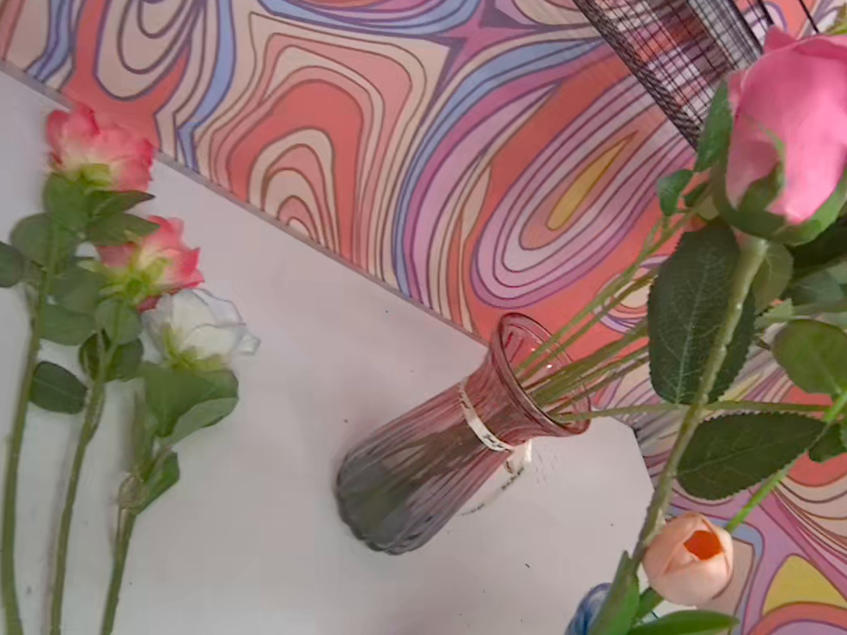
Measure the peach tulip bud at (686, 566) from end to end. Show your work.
True span: about 3.7 cm
Endpoints: (664, 598), (716, 525)
Span in pixels = sqrt((716 - 664)^2 + (598 - 525)^2) = 90 px
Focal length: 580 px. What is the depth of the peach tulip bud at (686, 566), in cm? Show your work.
Distance from the camera = focal length * true span / span in pixels = 580 * 3.7 / 90 = 23.8 cm
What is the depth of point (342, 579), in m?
0.470
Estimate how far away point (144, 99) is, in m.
0.581
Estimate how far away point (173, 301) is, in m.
0.440
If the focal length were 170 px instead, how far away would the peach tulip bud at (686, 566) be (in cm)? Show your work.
Distance from the camera = focal length * true span / span in pixels = 170 * 3.7 / 90 = 7.0 cm
